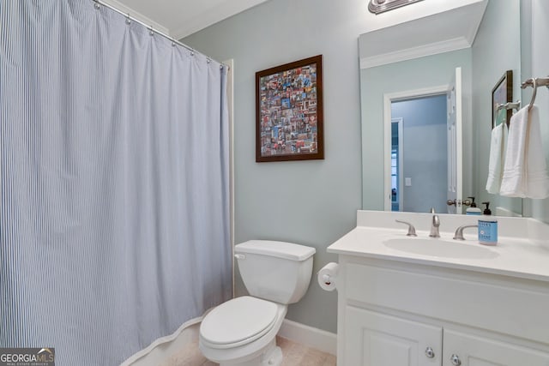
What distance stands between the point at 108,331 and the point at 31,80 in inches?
46.2

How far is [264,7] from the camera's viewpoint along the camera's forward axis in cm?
182

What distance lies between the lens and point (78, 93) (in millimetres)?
1155

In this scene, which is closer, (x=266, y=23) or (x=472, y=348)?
(x=472, y=348)

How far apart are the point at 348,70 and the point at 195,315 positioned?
1.85m

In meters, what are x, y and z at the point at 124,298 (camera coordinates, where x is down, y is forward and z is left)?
(0.60, 1.31, 0.77)

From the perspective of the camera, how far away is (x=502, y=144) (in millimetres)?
1139

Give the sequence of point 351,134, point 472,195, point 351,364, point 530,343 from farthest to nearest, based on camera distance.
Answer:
point 351,134, point 472,195, point 351,364, point 530,343

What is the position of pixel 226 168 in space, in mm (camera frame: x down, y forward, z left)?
(-111, 1928, 369)

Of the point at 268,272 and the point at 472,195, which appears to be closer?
the point at 472,195

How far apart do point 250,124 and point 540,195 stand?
1.61m

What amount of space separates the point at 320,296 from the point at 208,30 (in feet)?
7.34

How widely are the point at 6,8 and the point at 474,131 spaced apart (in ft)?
6.85

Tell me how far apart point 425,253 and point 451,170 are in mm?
467

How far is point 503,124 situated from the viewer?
1.16 metres

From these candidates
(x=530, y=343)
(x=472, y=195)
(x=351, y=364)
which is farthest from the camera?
(x=472, y=195)

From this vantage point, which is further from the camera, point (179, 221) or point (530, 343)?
point (179, 221)

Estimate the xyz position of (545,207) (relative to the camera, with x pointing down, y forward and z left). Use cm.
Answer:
(10, 103, -110)

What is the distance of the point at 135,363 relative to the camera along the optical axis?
1.37 metres

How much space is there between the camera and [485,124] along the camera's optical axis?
1.26 metres

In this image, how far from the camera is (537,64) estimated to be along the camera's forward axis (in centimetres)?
104

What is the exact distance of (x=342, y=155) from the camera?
5.14 feet

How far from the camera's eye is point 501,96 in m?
1.20
